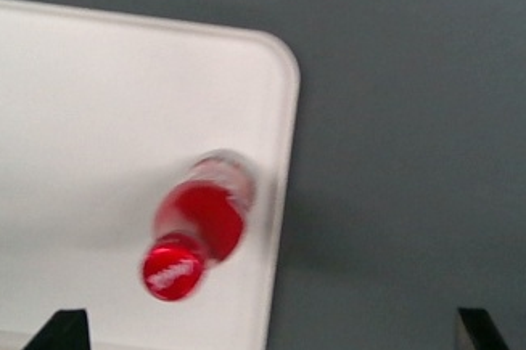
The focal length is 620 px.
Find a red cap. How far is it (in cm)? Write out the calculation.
Pixel: (174, 264)
Edges: (158, 298), (189, 236)
Apparent size = √((189 - 158)² + (298 - 236)²) = 69 px
Actual size ≈ 3.0 cm
Depth = focal length · actual size / apparent size = 620 · 3.0 / 69 = 27.0 cm
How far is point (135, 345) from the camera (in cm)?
46.4
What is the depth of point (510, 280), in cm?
47.1
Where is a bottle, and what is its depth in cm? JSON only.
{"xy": [198, 223], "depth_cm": 31.3}
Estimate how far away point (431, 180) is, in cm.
46.1
